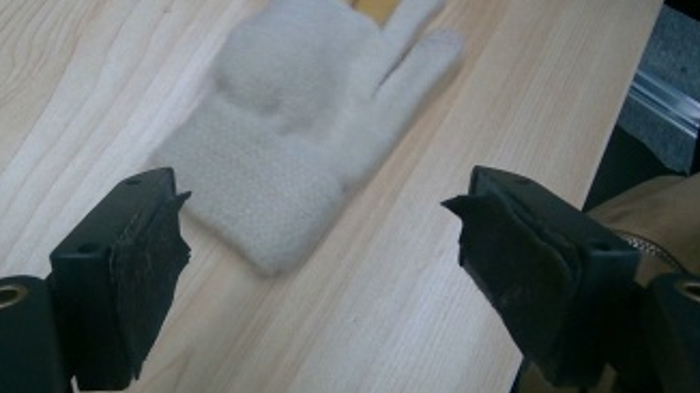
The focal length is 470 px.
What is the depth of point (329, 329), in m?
0.200
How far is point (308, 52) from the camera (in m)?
0.214
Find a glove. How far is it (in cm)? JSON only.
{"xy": [321, 76], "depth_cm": 21.6}
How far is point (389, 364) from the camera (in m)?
0.198
